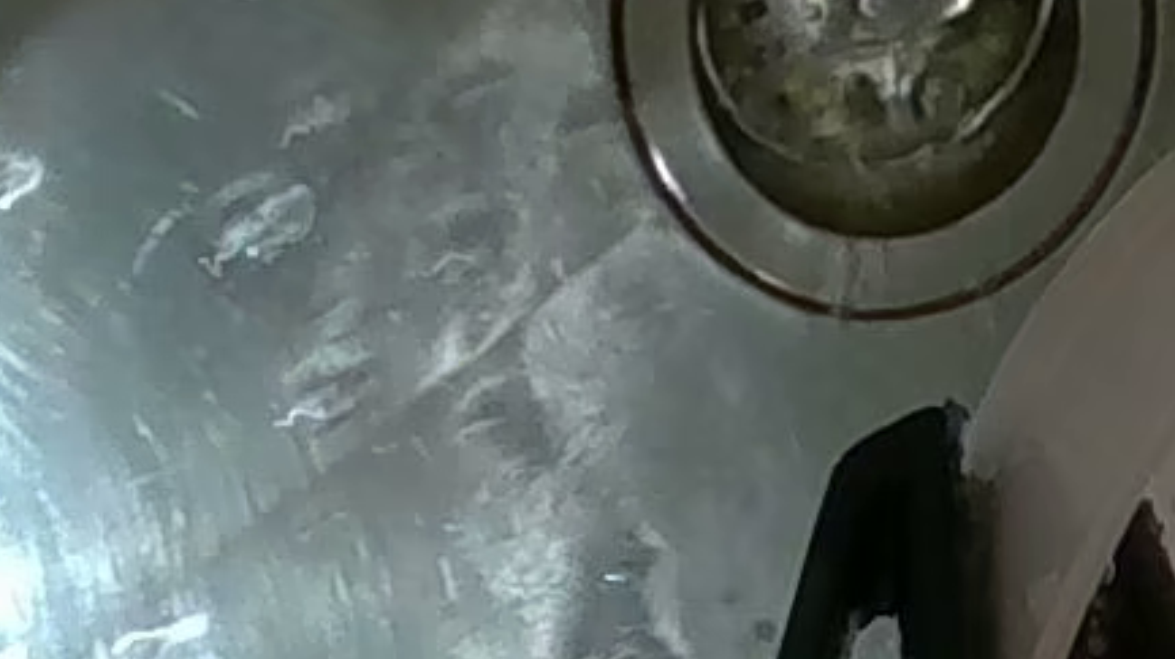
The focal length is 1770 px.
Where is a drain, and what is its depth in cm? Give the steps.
Position in the image: (885, 36)
Edge pixels: (614, 16), (1149, 16)
Span in pixels = 1149 − 614 = 535 px
Actual span ≈ 11.3 cm
Depth = focal length × actual span / span in pixels = 1770 × 11.3 / 535 = 37.4 cm
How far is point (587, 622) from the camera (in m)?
0.371
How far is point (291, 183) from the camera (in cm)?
33.2
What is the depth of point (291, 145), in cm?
33.0
